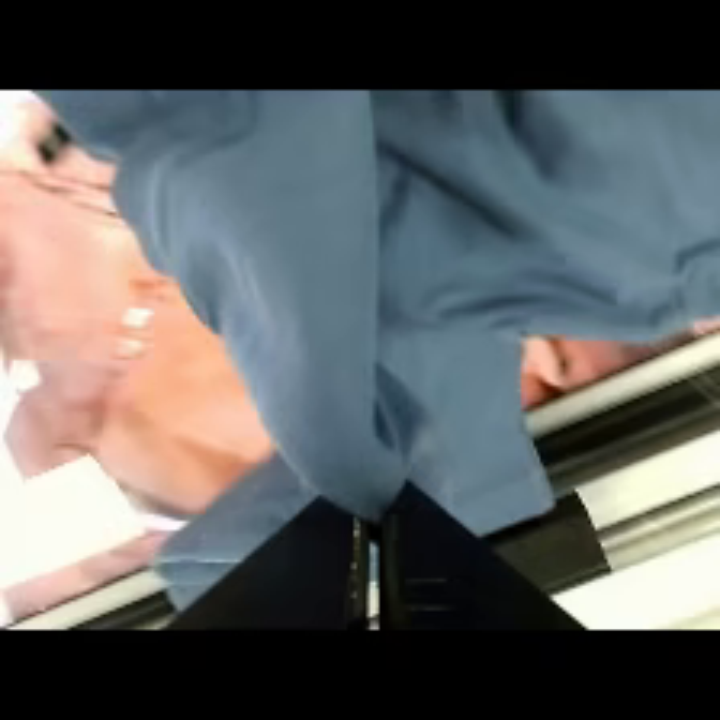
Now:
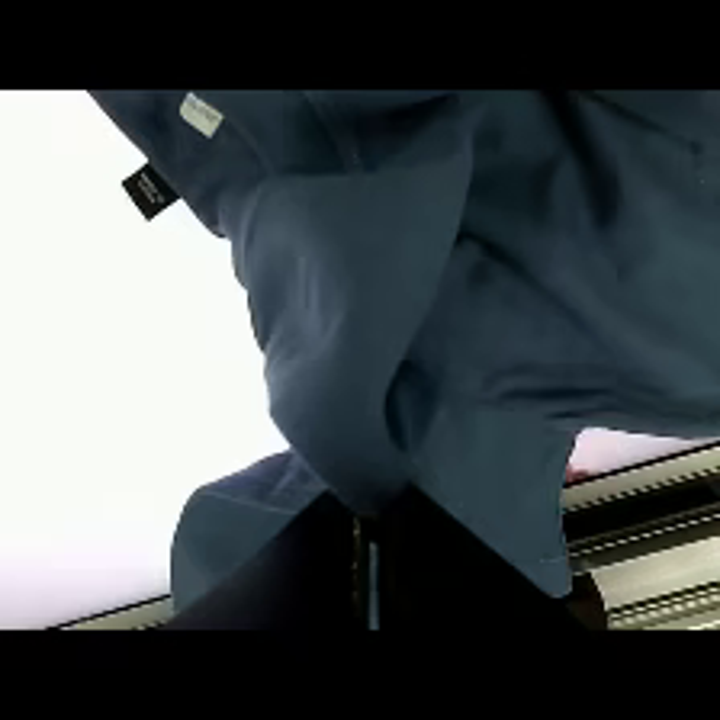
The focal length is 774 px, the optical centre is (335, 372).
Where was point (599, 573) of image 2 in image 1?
[583, 490]
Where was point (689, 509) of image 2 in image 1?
[664, 417]
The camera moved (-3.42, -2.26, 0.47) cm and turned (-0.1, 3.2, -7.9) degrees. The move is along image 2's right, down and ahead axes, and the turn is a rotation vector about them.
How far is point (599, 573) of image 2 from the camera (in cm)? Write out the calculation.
Same point in image 1: (583, 490)
Lens distortion: small
With the camera's turn undone = (583, 490) rotated by (0.1, -3.2, 7.9) degrees = (518, 516)
Disparity in x = 518 - 599 = -81 px
Pixels from centre = 518 - 335 = 183 px
Depth = (focal length · move right - pixels from centre · move ahead) / disparity = (774 · (-3.42) - 183 · 0.47) / (-81) = (-2647.08 - 86.01) / (-81) = -2733.09 / (-81) = 33.7 cm
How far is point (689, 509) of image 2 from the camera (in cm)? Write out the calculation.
Same point in image 1: (664, 417)
Lens distortion: small
With the camera's turn undone = (664, 417) rotated by (0.1, -3.2, 7.9) degrees = (605, 456)
Disparity in x = 605 - 689 = -84 px
Pixels from centre = 605 - 335 = 270 px
Depth = (focal length · move right - pixels from centre · move ahead) / disparity = (774 · (-3.42) - 270 · 0.47) / (-84) = (-2647.08 - 126.9) / (-84) = -2773.98 / (-84) = 33.0 cm
